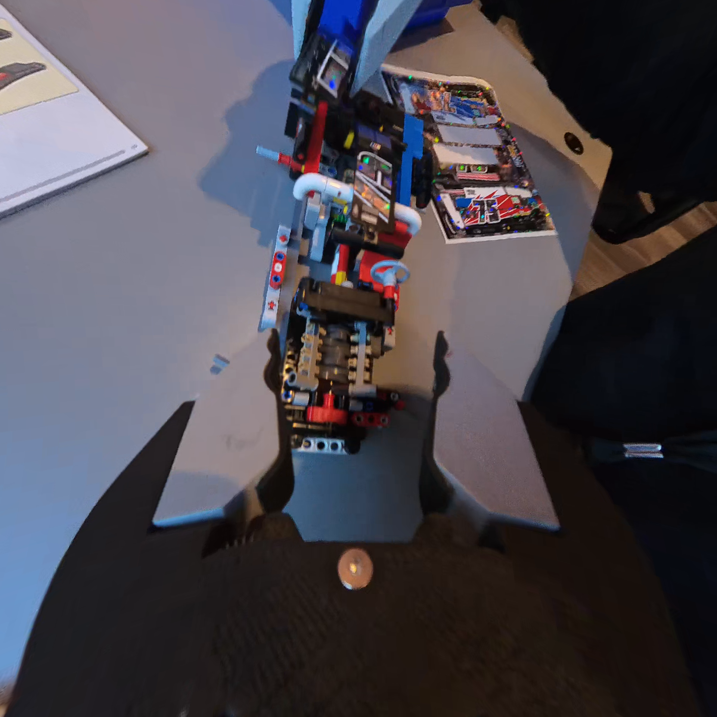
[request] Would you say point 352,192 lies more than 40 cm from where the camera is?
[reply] No
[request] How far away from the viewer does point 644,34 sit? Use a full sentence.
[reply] The camera's distance to point 644,34 comes out to 22.3 cm.
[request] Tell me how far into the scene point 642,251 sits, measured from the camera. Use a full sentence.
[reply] Seen from the camera, point 642,251 lies at a depth of 176.9 cm.
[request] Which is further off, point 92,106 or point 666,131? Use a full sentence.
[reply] For point 92,106 versus point 666,131, the deeper object is point 666,131.
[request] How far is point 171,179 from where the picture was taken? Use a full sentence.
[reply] The range from the camera to point 171,179 is 19.8 cm.
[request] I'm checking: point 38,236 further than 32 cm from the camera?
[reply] No
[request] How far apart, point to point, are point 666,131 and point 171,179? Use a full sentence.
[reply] Point 666,131 and point 171,179 are 40.3 cm apart.
